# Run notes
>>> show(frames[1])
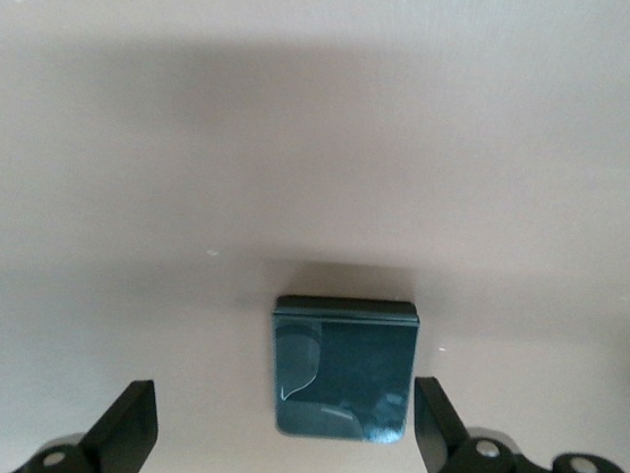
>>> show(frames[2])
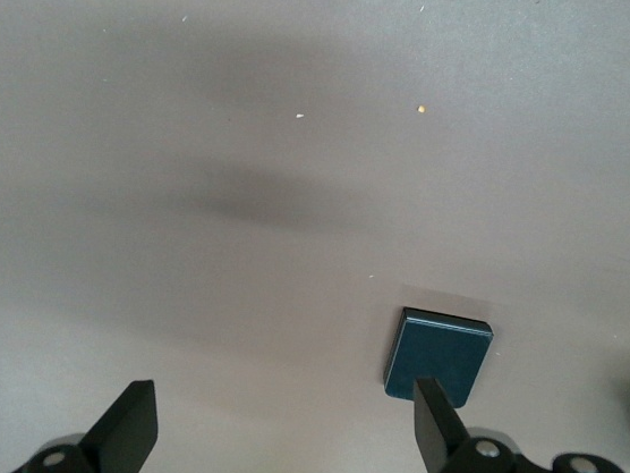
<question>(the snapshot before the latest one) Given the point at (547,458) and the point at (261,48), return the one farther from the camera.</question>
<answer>The point at (547,458).</answer>
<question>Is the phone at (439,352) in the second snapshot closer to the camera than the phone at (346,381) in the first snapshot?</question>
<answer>No.</answer>
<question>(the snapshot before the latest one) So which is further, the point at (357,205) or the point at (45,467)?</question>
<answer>The point at (357,205).</answer>
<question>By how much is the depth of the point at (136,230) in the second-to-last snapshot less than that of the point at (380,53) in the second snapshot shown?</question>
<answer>65 mm.</answer>
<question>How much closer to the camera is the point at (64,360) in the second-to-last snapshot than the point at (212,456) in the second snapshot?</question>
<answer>200 mm.</answer>
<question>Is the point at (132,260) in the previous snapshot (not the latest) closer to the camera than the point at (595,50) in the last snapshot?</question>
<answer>Yes.</answer>
